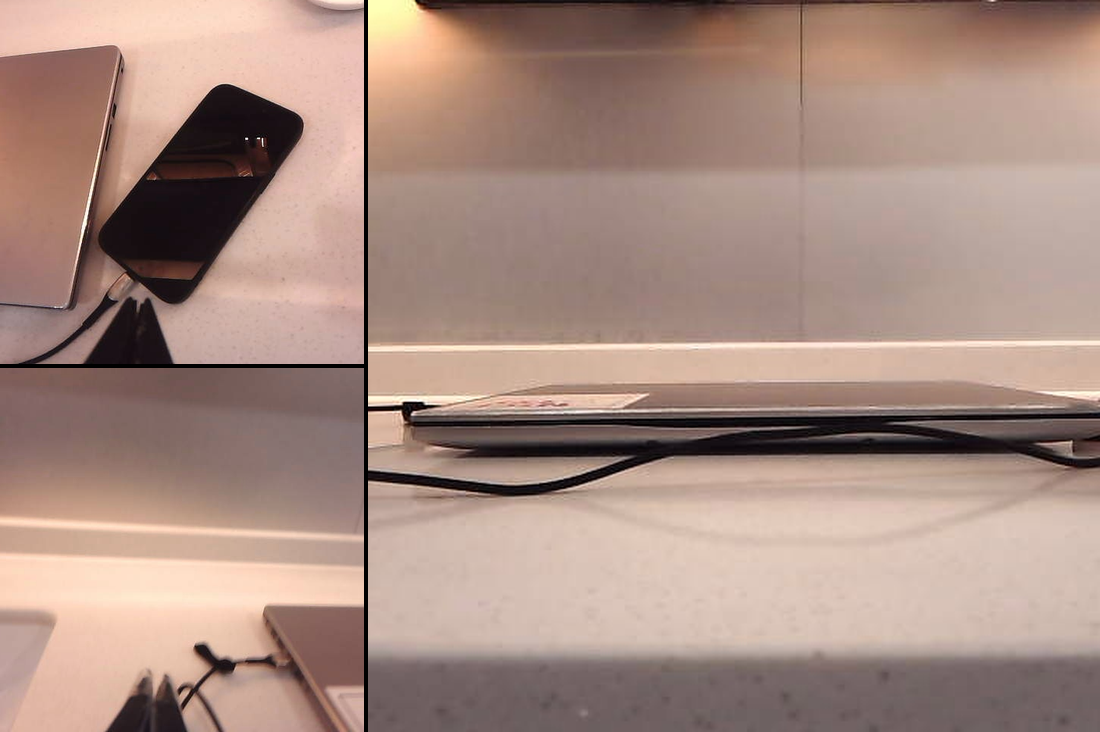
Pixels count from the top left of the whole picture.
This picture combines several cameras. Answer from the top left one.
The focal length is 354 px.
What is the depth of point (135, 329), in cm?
9.3
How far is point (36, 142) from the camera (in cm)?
29.5
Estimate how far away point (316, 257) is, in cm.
22.9
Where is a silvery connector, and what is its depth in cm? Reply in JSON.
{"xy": [120, 286], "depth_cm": 24.4}
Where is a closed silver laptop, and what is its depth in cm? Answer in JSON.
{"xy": [5, 168], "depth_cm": 29.0}
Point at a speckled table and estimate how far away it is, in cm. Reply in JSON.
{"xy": [340, 247], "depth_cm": 22.8}
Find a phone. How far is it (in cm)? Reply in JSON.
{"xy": [204, 192], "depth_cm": 25.5}
